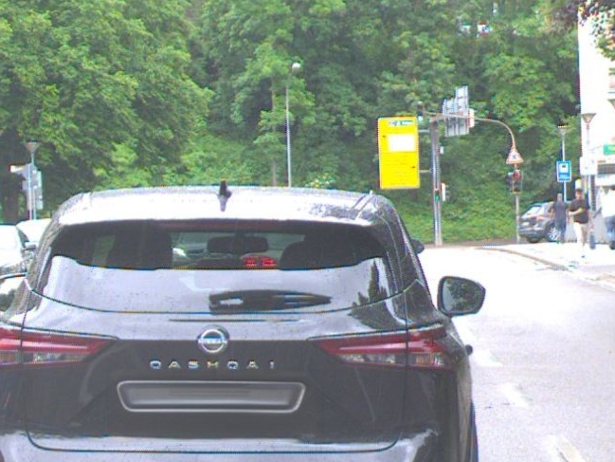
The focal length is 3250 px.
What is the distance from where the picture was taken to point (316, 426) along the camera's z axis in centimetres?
1053

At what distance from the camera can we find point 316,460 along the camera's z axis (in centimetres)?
1059

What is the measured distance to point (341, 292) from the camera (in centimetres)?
1068

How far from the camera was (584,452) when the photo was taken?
66.4 ft

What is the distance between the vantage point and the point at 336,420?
10.6 m

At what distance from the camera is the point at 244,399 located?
10.6 meters

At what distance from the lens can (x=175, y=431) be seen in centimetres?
1063

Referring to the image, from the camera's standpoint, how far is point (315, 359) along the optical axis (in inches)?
417
